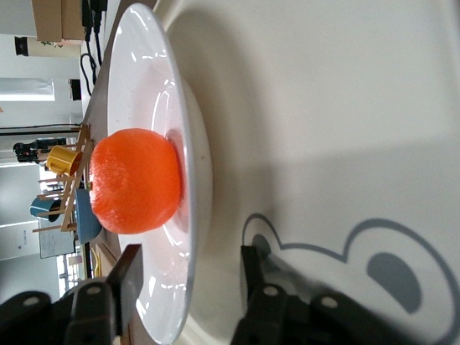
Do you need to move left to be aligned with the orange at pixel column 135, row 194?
Yes
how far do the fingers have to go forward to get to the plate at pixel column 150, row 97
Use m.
0.112 metres
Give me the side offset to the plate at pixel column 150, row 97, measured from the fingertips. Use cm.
Left 4.1 centimetres
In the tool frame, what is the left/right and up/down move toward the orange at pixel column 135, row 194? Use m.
Left 0.036 metres, up 0.027 metres
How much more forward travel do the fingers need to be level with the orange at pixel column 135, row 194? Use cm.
3.3 centimetres
